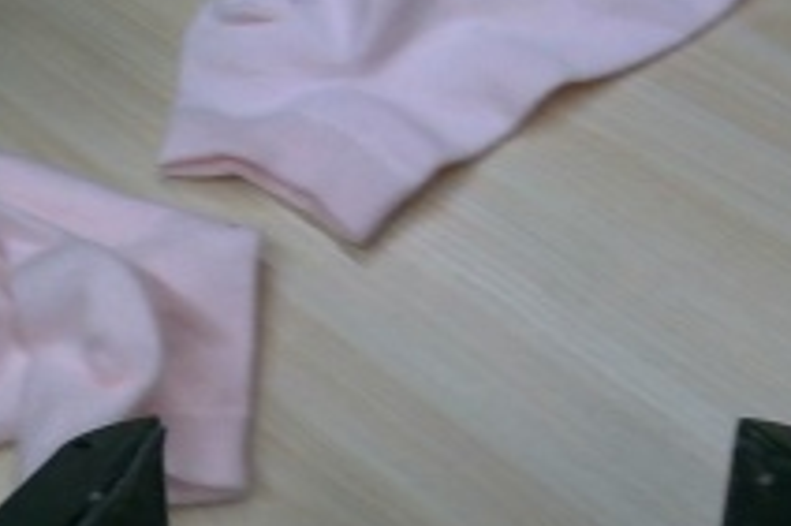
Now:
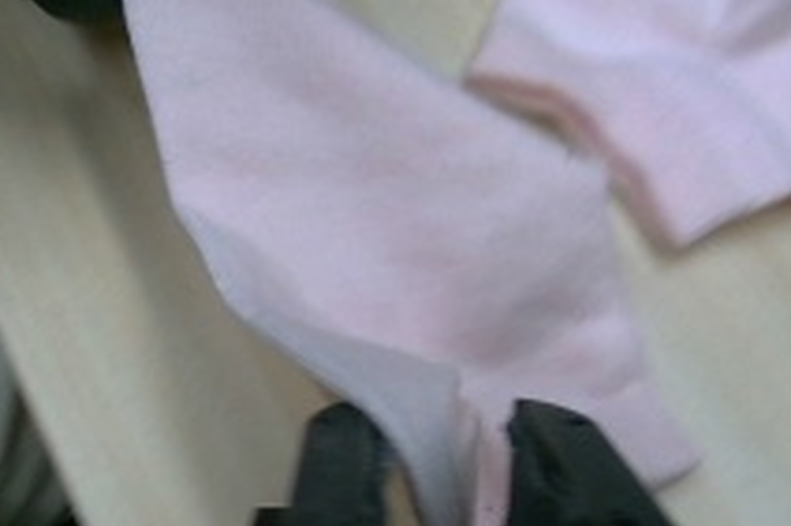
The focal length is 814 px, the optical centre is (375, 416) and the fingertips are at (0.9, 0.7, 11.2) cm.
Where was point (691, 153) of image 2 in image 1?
[350, 163]
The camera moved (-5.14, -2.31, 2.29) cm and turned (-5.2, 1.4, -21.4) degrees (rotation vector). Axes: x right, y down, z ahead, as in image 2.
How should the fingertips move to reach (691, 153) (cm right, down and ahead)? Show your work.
Same point in image 1: (350, 163)
Lens distortion: small
Without the rotation = (350, 163) rotated by (5.2, -1.4, 21.4) degrees = (440, 86)
Parallax in x = 440 - 691 = -251 px
Pixels from centre = 440 - 375 = 65 px
Depth = (focal length * move right - pixels from centre * move ahead) / parallax = (814 * (-5.14) - 65 * 2.29) / (-251) = (-4183.96 - 148.85) / (-251) = -4332.81 / (-251) = 17.3 cm
Right of the camera = (x - centre x) * depth / focal length = (691 - 375) * 17.3 / 814 = 6.7 cm
Down from the camera = (y - centre y) * depth / focal length = (153 - 416) * 17.3 / 814 = -5.6 cm
Offset = (right, down, depth) - fingertips = (6.7, -5.6, 17.3) - (0.9, 0.7, 11.2) = (5.8, -6.3, 6.1) cm
Between the fingers? no
